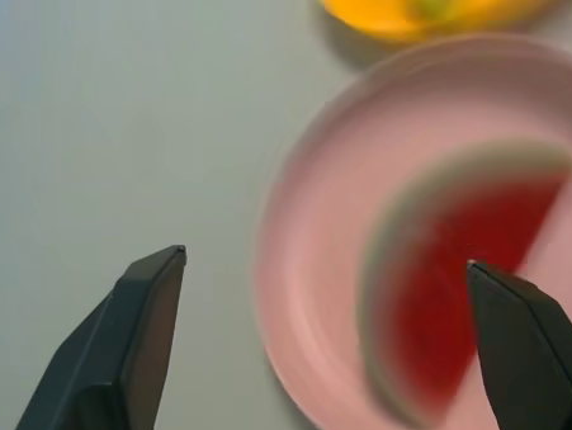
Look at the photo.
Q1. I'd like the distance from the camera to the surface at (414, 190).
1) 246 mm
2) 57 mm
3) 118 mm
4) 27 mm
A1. 1) 246 mm

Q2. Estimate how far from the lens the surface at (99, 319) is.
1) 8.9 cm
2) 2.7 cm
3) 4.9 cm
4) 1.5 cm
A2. 1) 8.9 cm

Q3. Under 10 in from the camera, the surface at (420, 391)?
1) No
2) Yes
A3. 2) Yes

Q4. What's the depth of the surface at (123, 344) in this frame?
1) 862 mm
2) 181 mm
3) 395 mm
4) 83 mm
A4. 4) 83 mm

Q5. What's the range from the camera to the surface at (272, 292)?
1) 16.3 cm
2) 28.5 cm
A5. 2) 28.5 cm

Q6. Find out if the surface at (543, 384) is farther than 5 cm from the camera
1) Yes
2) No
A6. 1) Yes

